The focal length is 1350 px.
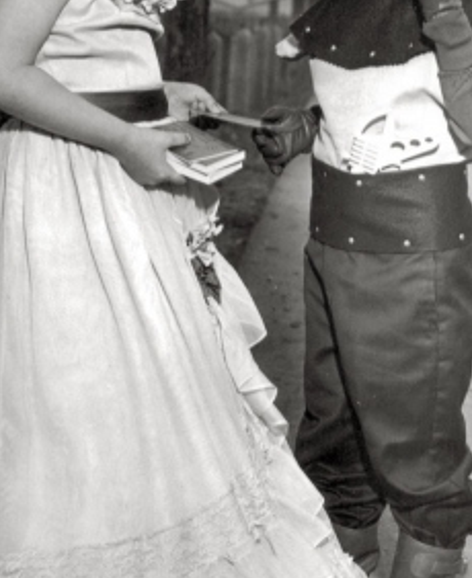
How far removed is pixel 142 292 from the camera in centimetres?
226

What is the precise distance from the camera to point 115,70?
91.0 inches

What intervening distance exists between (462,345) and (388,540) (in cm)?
88

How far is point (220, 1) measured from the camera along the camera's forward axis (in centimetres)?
545

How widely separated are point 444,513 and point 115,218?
34.3 inches

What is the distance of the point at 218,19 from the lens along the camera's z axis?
612 cm

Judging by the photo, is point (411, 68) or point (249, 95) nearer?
point (411, 68)

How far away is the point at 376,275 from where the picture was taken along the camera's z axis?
2.55 metres

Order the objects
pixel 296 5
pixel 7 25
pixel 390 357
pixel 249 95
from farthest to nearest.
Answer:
pixel 249 95 → pixel 296 5 → pixel 390 357 → pixel 7 25

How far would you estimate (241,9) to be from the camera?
17.8 ft

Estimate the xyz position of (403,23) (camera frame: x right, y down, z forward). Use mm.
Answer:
(307, -487, 2461)

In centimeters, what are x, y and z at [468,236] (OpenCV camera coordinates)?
(44, -10, 257)

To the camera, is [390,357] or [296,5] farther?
[296,5]

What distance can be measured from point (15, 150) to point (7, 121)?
0.08m

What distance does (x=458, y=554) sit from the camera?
8.74 ft

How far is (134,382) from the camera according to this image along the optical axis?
226 centimetres

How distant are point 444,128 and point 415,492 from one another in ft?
2.25

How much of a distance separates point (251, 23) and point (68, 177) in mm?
3747

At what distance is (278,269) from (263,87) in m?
1.87

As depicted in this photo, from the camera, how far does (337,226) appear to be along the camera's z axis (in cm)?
258

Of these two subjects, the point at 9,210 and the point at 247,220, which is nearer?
the point at 9,210

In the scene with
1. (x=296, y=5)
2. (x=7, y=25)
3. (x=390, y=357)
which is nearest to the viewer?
(x=7, y=25)

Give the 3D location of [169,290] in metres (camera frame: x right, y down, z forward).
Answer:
(-0.11, 0.00, 2.31)
